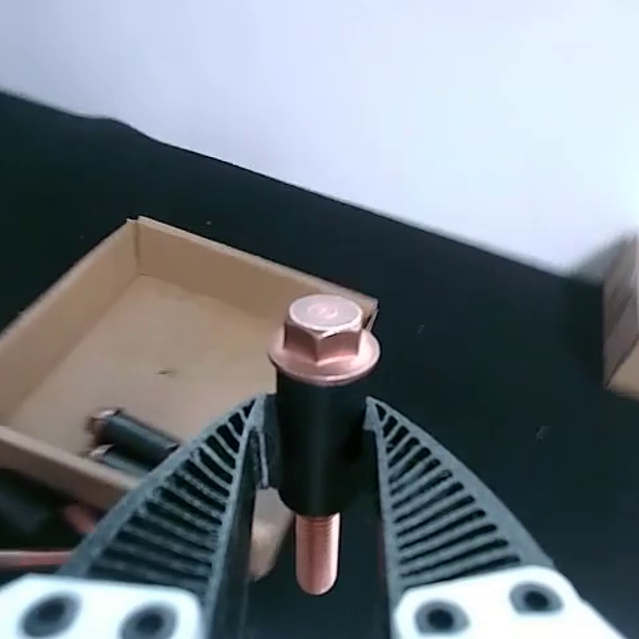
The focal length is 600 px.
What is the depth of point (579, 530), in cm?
32.8
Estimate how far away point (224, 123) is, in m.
0.496
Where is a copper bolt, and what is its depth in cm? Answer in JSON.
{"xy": [317, 533], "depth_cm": 14.4}
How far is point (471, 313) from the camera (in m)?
0.438
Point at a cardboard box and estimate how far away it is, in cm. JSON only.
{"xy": [155, 329], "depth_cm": 36.2}
